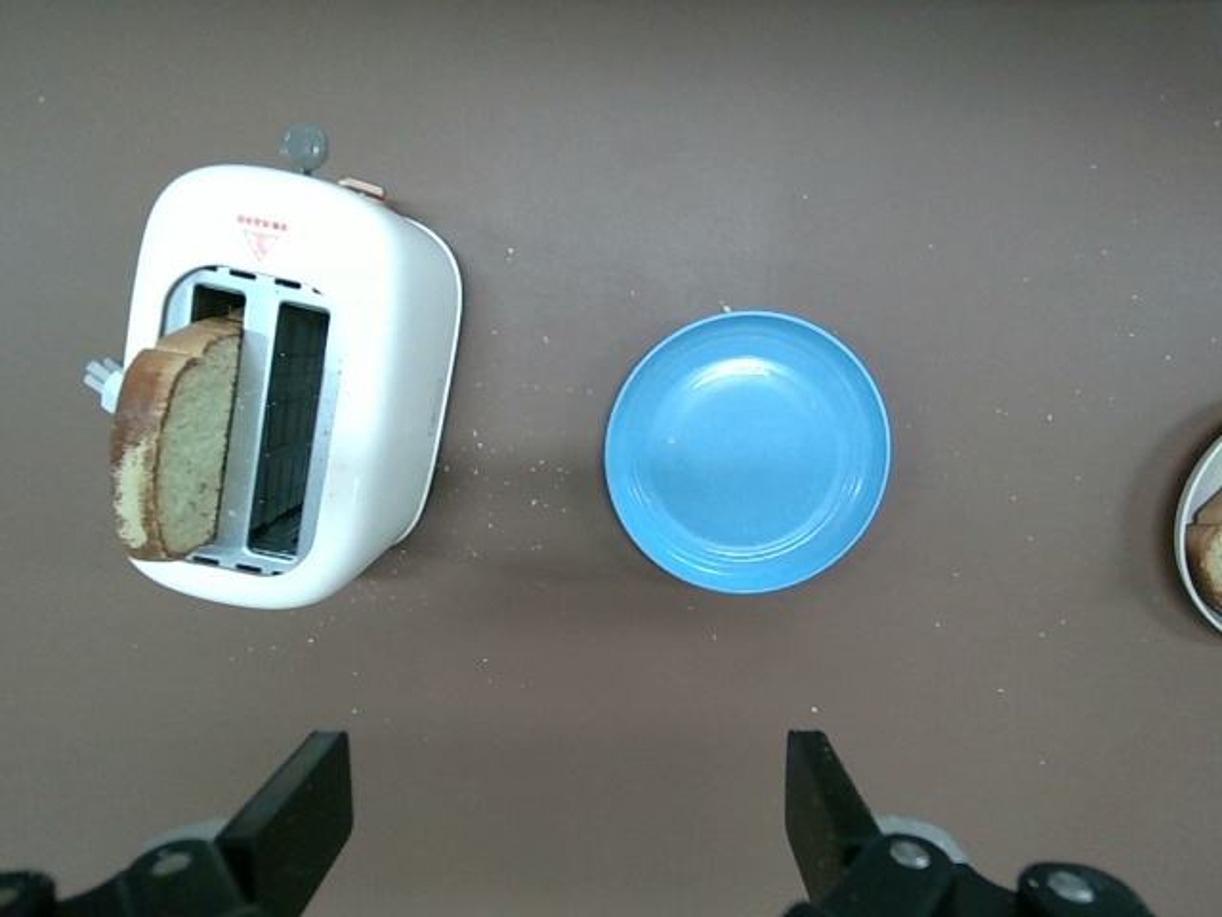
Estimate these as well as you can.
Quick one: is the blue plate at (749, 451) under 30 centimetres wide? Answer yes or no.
yes
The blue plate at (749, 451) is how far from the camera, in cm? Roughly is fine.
Approximately 53 centimetres.
